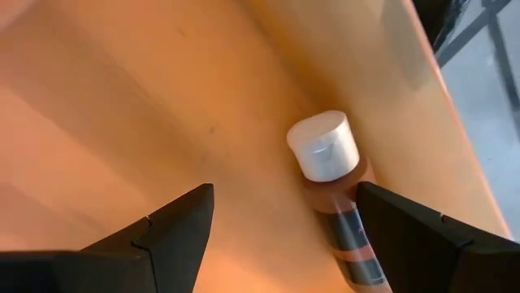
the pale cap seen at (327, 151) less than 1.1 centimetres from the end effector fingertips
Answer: no
